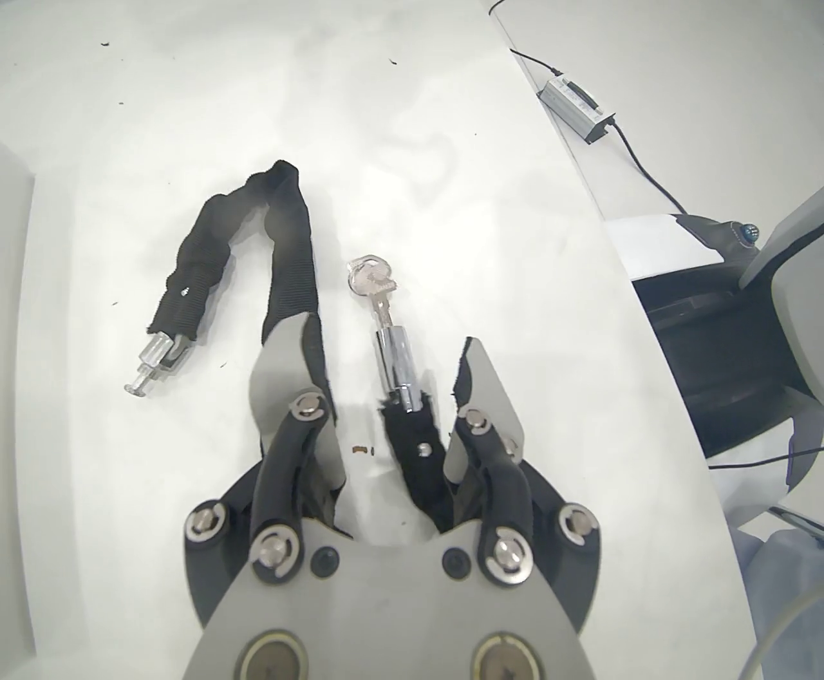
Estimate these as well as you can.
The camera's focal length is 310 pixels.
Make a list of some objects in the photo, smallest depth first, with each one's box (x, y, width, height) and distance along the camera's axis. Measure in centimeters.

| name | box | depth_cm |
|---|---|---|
| black fabric chain lock | [147, 160, 188, 255] | 17.2 |
| silver key | [348, 255, 49, 73] | 18.7 |
| silver power adapter | [538, 74, 77, 70] | 104.6 |

